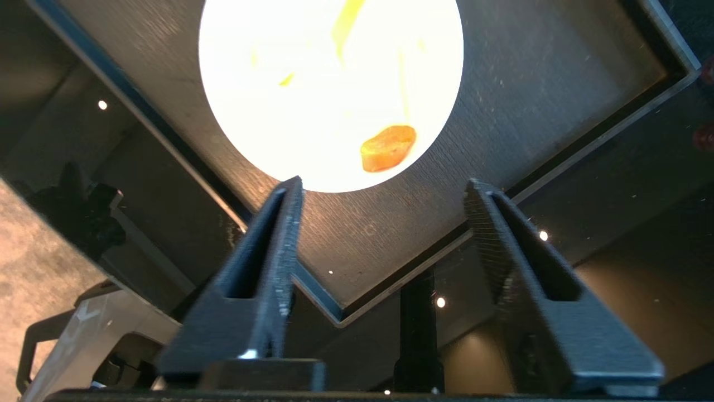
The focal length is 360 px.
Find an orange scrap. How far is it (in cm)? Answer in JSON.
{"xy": [388, 146], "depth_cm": 18.4}
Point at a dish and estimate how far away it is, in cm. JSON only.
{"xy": [251, 111], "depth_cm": 19.1}
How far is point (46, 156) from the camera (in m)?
0.25
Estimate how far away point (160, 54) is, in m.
0.21
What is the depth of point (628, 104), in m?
0.19
